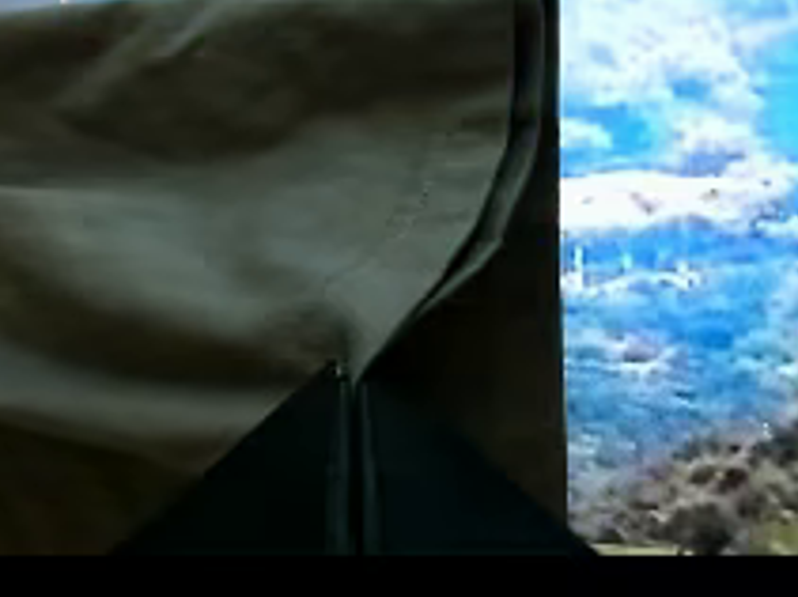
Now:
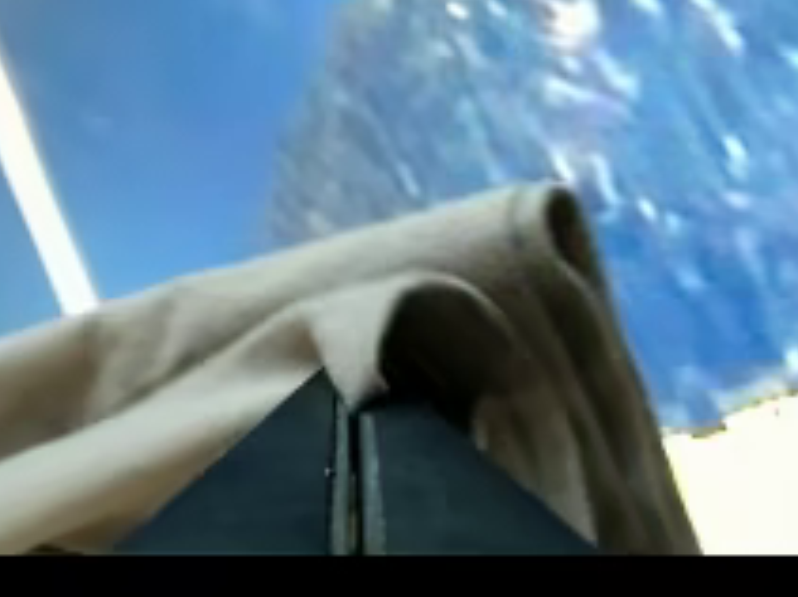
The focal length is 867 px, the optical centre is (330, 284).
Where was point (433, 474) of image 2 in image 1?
on the gripper
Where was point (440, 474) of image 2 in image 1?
on the gripper
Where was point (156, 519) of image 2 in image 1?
on the gripper
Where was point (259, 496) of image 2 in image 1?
on the gripper
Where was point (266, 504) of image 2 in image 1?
on the gripper
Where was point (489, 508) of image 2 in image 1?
on the gripper
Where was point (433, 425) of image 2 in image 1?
on the gripper
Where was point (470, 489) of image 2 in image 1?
on the gripper
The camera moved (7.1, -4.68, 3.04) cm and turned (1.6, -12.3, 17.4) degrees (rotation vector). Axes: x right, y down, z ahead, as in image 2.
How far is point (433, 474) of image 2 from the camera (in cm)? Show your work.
In image 1: it moves with the camera, so can't triangulate
Estimated depth ≈ 11.7 cm
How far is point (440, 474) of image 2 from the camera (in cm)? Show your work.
In image 1: it moves with the camera, so can't triangulate
Estimated depth ≈ 11.7 cm
